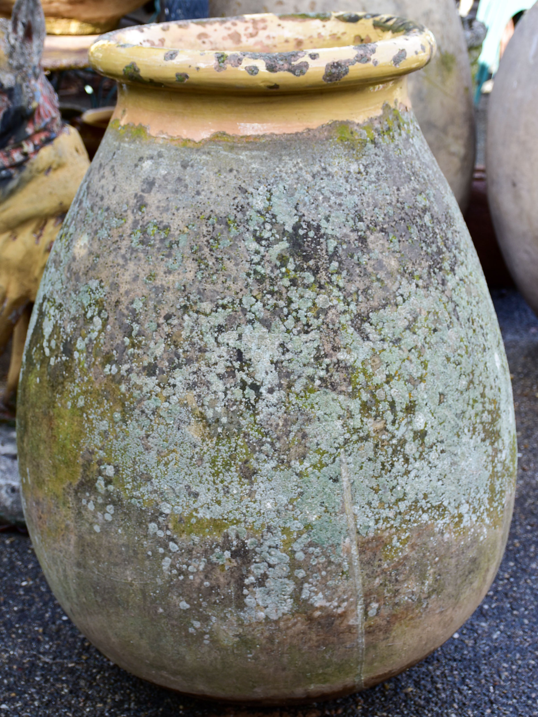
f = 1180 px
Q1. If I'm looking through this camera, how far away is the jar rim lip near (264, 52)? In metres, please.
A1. 1.355 m

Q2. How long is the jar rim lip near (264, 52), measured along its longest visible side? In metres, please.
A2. 0.370 m

